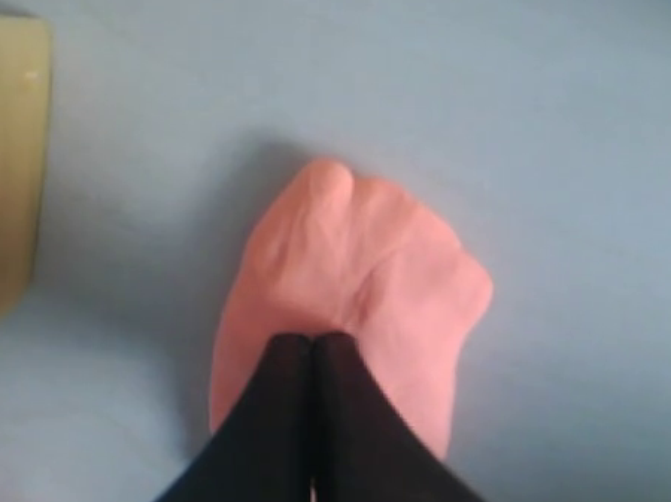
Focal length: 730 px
**Question:** Say which is nearer to the lens: the surface at (x=152, y=452) or the surface at (x=404, y=204).
**Answer:** The surface at (x=404, y=204)

**Question:** Is it the case that the surface at (x=336, y=386) lies farther from the camera than the surface at (x=416, y=110)? Yes or no?
**Answer:** No

**Question:** Please compare the surface at (x=96, y=416) and the surface at (x=425, y=218) and say which is nearer to the camera.
**Answer:** The surface at (x=425, y=218)

**Question:** Would you say the surface at (x=143, y=447) sits under 30cm away from the camera? Yes or no?
**Answer:** Yes

**Question:** Estimate how far the surface at (x=336, y=386) lies from the surface at (x=404, y=204) in the physical scene. Measure in centimeters.
**Answer:** 4.0cm

**Question:** Kindly provide the distance between the surface at (x=425, y=218) and the surface at (x=96, y=416). Measure in centimeters.
**Answer:** 8.0cm

